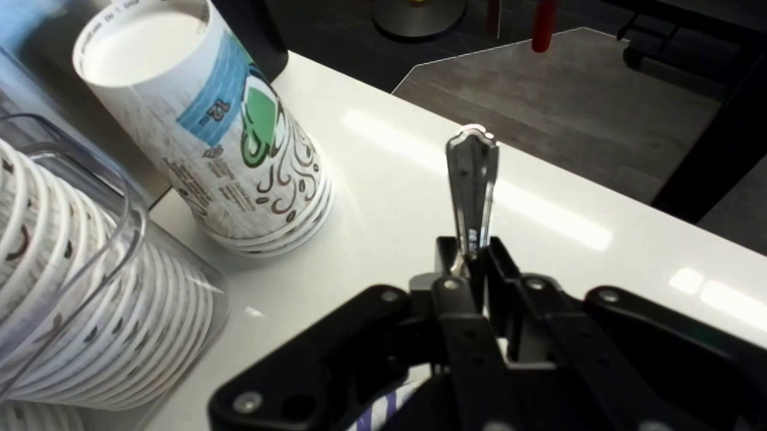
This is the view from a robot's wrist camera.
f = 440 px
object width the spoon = 0.6 inches.
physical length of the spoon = 2.0 inches.
